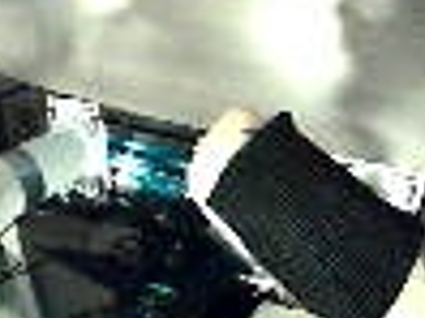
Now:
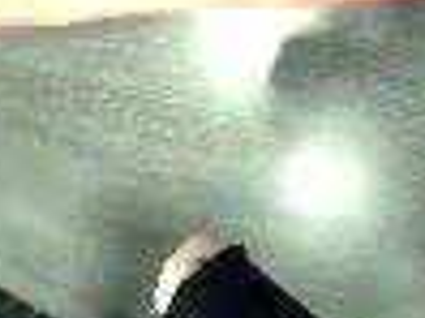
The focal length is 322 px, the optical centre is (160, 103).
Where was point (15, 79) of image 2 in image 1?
out of view
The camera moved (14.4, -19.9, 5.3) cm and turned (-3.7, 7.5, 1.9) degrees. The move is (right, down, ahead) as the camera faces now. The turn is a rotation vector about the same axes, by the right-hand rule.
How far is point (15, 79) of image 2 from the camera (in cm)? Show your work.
Same point in image 1: out of view, so can't triangulate
Estimated depth ≈ 17.8 cm
